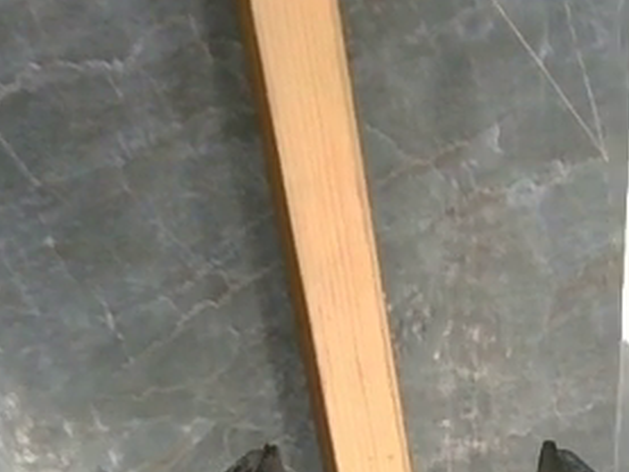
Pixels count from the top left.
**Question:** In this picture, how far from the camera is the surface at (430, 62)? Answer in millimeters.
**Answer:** 217 mm from the camera.

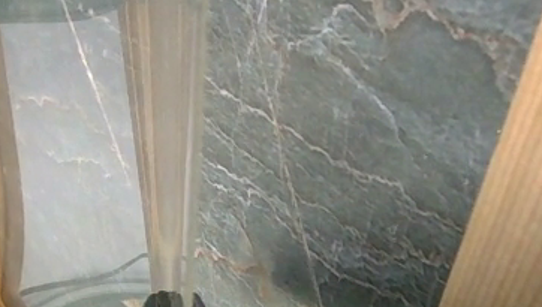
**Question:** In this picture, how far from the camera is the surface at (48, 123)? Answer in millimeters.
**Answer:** 236 mm from the camera.

